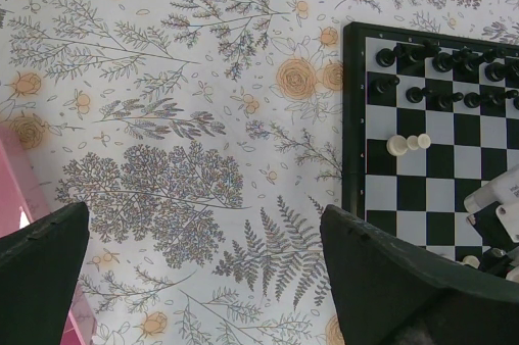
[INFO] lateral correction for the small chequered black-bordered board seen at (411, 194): 19.0 cm right
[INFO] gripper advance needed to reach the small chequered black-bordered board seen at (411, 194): 13.4 cm
